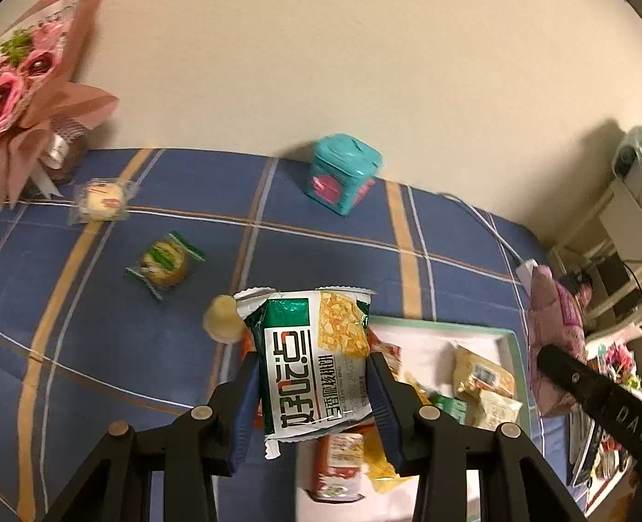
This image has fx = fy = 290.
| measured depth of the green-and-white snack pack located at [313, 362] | 4 inches |
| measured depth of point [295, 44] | 12 inches |
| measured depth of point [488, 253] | 17 inches |
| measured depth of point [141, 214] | 13 inches |
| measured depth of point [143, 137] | 15 inches |
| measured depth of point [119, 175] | 14 inches |
